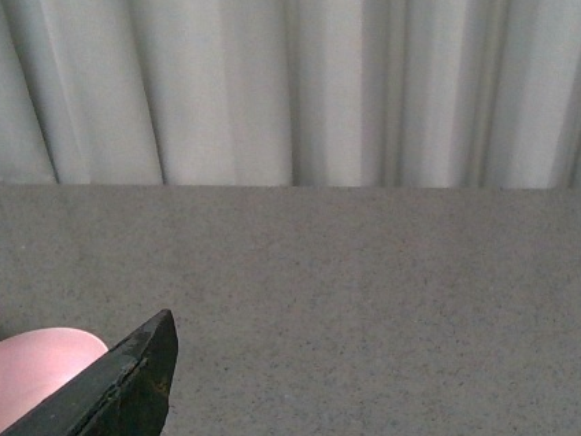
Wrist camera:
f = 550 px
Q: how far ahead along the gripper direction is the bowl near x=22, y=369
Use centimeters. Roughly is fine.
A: 23 cm
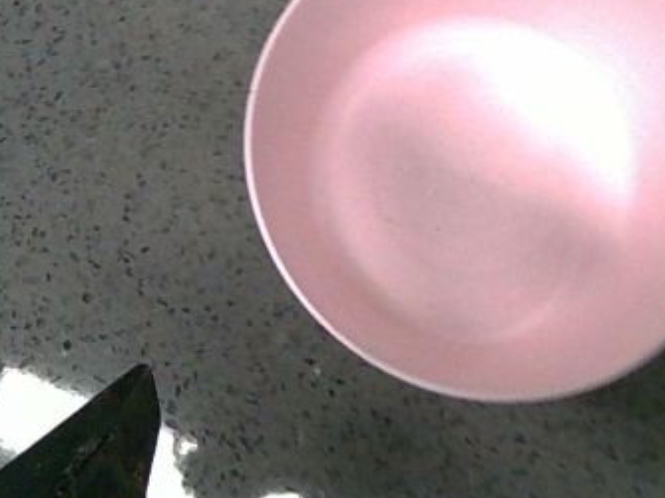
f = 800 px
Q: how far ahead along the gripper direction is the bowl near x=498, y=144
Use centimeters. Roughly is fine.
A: 13 cm
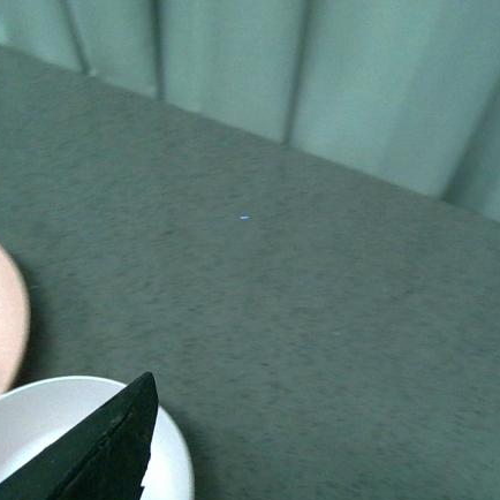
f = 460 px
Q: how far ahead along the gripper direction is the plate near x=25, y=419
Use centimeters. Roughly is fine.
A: 10 cm
